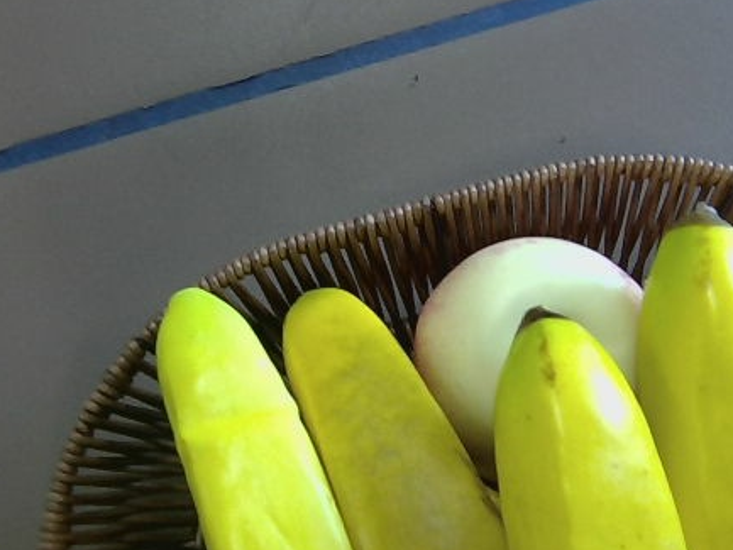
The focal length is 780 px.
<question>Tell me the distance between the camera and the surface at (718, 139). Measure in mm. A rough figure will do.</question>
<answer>311 mm</answer>
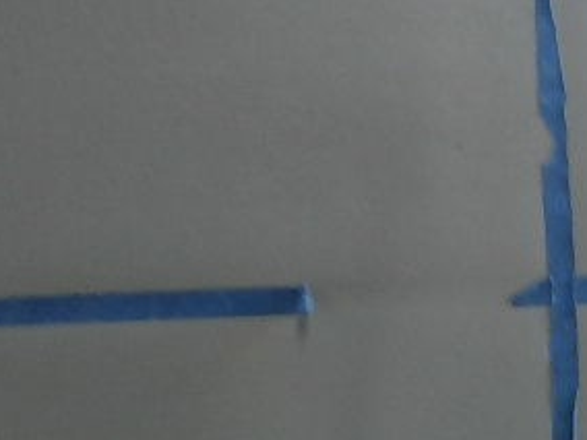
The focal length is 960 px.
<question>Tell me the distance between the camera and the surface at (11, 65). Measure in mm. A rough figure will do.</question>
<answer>338 mm</answer>
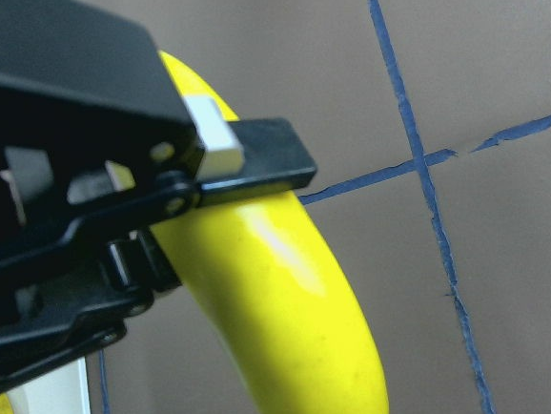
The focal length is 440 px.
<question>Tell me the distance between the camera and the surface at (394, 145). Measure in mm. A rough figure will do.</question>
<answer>383 mm</answer>
